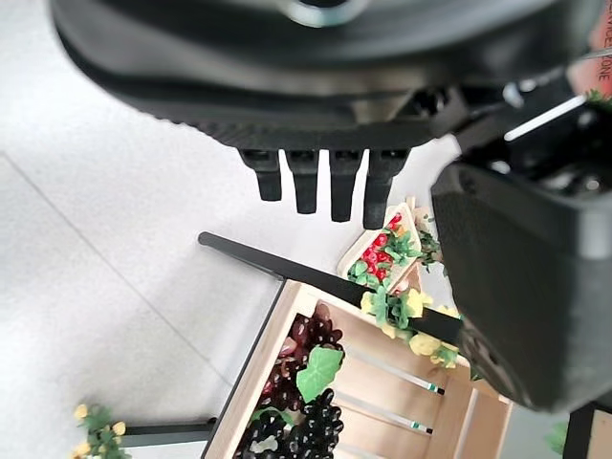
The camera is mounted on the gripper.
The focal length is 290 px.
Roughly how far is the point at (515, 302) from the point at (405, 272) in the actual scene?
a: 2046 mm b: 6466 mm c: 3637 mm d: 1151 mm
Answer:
d
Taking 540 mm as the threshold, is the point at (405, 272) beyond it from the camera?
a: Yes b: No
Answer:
a
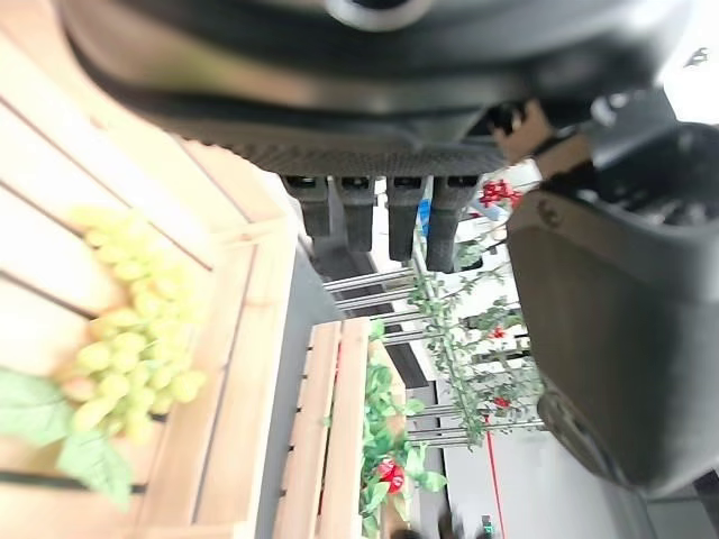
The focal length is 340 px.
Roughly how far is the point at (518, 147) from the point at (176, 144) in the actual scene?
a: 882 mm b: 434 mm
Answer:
b
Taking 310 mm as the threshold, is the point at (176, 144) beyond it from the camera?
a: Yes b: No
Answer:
a
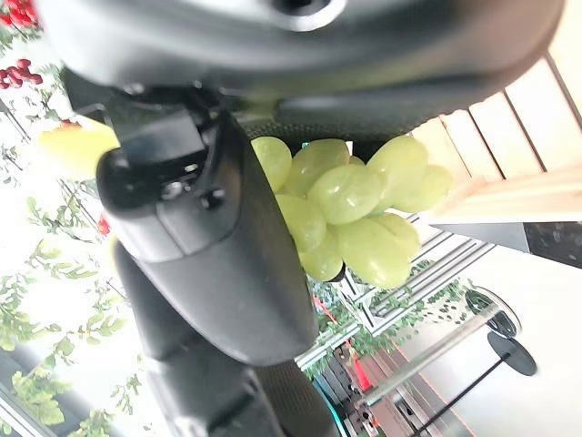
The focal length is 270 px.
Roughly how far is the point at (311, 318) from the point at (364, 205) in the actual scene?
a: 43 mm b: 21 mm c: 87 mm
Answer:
a
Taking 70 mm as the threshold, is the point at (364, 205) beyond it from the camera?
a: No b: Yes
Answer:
b
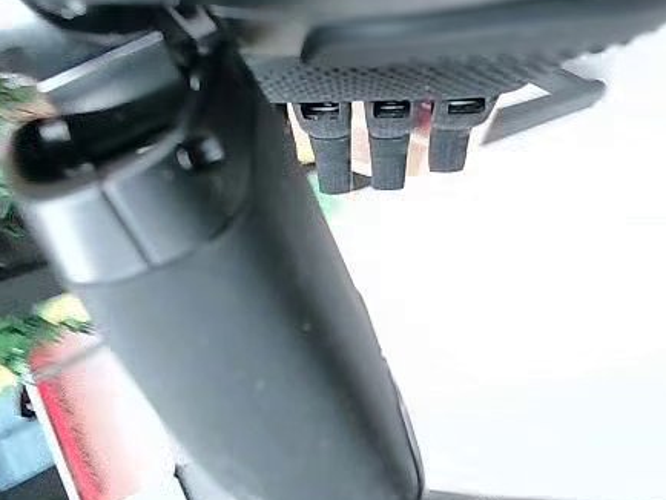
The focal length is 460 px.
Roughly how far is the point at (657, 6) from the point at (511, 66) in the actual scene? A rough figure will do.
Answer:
20 mm
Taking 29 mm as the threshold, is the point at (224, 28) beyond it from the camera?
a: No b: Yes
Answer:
b
